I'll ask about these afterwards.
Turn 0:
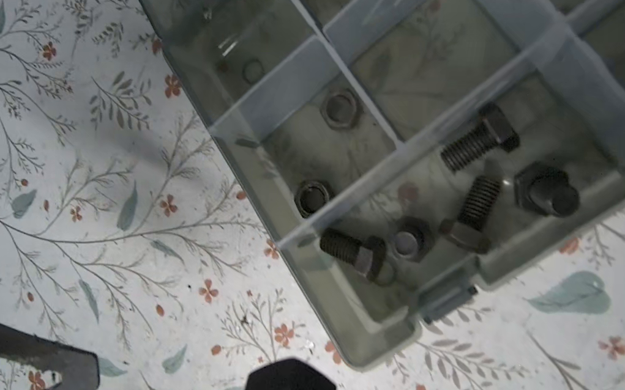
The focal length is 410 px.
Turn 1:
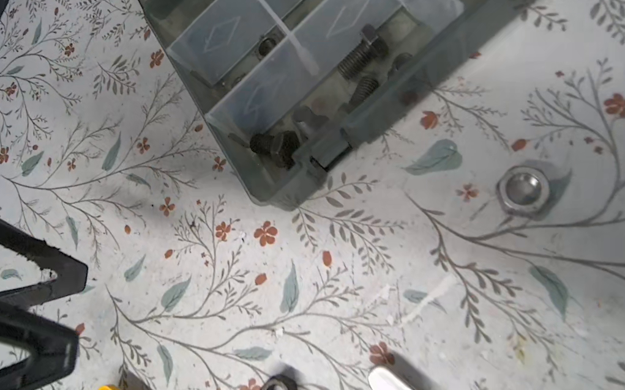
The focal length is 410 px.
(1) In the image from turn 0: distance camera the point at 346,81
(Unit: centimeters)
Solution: The camera sees the point at 346,81 at a depth of 24.1 cm.
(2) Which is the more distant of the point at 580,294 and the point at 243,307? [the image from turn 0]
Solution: Of the point at 580,294 and the point at 243,307, the one sitting further away is the point at 243,307.
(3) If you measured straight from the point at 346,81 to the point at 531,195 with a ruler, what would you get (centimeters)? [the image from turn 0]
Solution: The direct distance between the point at 346,81 and the point at 531,195 works out to 11.2 cm.
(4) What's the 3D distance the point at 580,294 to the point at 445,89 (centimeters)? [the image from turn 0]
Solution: Taking depth into account, the point at 580,294 and the point at 445,89 are 11.6 cm apart.
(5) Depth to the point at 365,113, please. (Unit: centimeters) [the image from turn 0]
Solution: The distance from the camera to the point at 365,113 comes out to 23.7 cm.
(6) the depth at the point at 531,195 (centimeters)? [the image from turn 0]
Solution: In camera coordinates, the point at 531,195 has a depth of 19.8 cm.
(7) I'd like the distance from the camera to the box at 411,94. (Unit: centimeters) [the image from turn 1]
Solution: Relative to the camera, the box at 411,94 sits at a depth of 24.6 cm.
